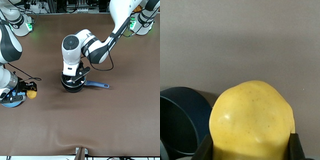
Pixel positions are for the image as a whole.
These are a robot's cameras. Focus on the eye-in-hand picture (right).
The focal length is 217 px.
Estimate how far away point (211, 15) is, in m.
0.418
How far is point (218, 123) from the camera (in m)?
0.133
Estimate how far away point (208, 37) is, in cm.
42.5
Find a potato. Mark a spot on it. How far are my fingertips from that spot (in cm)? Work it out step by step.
Where the fingertips would meet: at (251, 144), depth ~ 16.4 cm
Potato: at (251, 140), depth ~ 12.7 cm
Ahead = object depth - fingertip depth = 12.7 - 16.4 = -3.7 cm
Right of the fingertips ~ 0.2 cm
Down from the fingertips ~ -1.6 cm
Straight-line distance = sqrt(ahead**2 + right**2 + down**2) = sqrt((-3.7)**2 + 0.2**2 + (-1.6)**2) = 4.0 cm
